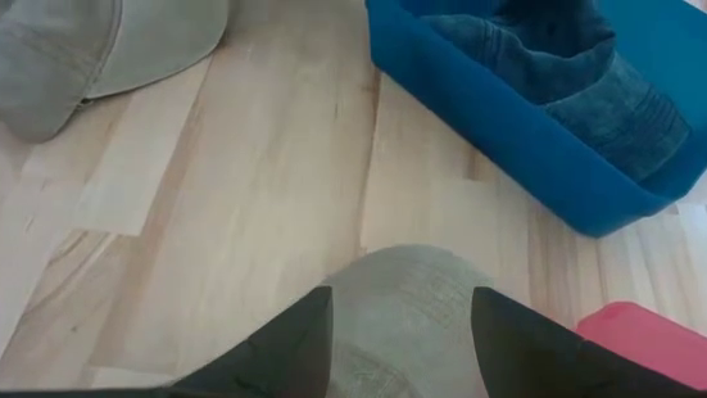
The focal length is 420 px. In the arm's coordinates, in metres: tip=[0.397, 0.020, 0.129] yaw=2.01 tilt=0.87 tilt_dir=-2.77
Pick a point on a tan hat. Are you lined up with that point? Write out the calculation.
Tan hat: pixel (67, 51)
Where the gripper would land if it went straight down: (369, 388)
Gap right in the image ≈ -0.207 m
Gap up in the image ≈ 0.202 m
Image right, in the arm's axes = (cos(yaw), sin(yaw)) = (cos(2.01), sin(2.01)) = (-0.425, 0.905)
Image up, in the arm's axes = (-sin(yaw), cos(yaw)) = (-0.905, -0.425)
Move = gap right * image right + gap up * image up = -0.207 * (-0.425, 0.905) + 0.202 * (-0.905, -0.425) = (-0.095, -0.273) m
Target = tip + move = (0.397, 0.020) + (-0.095, -0.273) = (0.302, -0.253) m
Distance to move = sqrt((-0.095)^2 + (-0.273)^2) = 0.289 m
Lined up (within 0.02 m)? 0.289 >= 0.02, so no
